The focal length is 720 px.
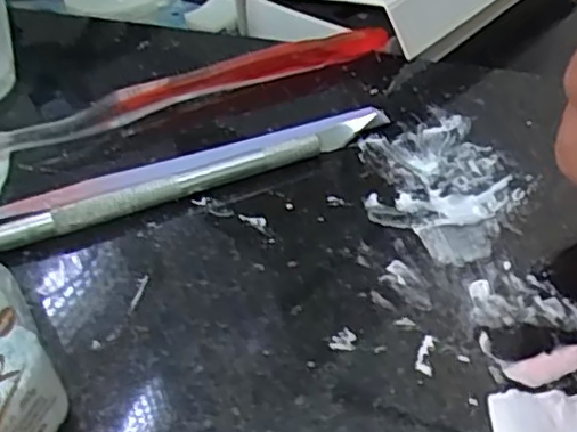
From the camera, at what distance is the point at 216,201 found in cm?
22.7

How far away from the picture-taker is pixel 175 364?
0.180 m

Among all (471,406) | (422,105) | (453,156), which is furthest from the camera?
(422,105)

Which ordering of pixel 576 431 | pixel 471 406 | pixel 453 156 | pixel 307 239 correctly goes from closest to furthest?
pixel 576 431, pixel 471 406, pixel 307 239, pixel 453 156

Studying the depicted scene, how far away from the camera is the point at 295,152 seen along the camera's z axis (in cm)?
23.6

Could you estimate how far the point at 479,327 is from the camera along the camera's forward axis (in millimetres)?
183

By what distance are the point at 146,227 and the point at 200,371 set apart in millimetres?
59

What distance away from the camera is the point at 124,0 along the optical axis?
359 millimetres

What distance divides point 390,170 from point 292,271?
0.178 feet

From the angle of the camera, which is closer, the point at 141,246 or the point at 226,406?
the point at 226,406

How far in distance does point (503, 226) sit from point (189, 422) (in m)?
0.106

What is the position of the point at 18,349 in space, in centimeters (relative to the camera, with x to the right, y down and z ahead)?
(-5.8, 2.9, 15.5)

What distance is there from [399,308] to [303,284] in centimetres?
2.7

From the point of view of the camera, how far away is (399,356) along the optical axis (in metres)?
0.178

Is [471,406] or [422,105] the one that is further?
[422,105]

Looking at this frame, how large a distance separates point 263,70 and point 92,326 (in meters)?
0.128

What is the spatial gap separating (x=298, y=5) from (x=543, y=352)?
0.194 m

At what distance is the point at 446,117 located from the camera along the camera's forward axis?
0.253 m

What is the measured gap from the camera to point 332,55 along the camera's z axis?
0.284 meters

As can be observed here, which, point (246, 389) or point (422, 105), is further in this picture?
point (422, 105)

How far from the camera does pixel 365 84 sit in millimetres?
273

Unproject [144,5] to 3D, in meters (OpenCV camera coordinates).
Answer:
(-0.072, -0.106, 0.357)

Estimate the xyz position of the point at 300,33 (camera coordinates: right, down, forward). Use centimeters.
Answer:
(0.5, -8.3, 32.4)
